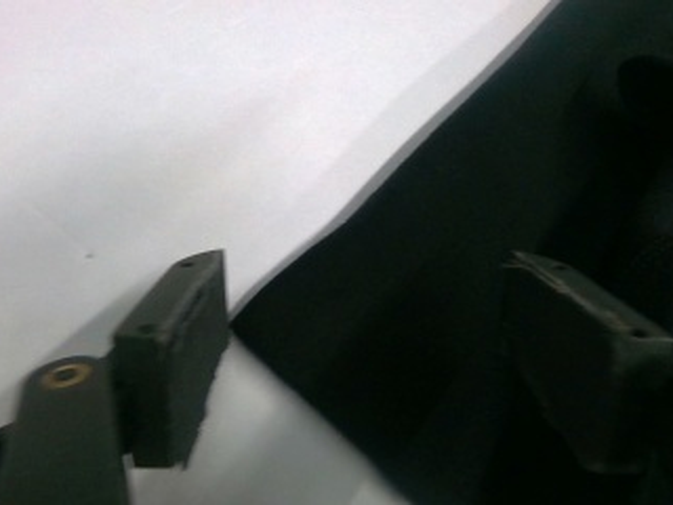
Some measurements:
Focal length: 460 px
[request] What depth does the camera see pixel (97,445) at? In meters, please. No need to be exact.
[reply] That's 0.05m.
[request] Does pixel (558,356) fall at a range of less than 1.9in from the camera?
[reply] Nope.
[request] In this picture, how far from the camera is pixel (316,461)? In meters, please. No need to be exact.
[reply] I'd estimate 0.10m.
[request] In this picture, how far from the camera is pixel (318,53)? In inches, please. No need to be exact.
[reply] The camera is 6in from pixel (318,53).
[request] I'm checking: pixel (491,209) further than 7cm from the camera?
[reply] Yep.
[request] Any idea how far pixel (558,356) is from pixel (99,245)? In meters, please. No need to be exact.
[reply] About 0.10m.
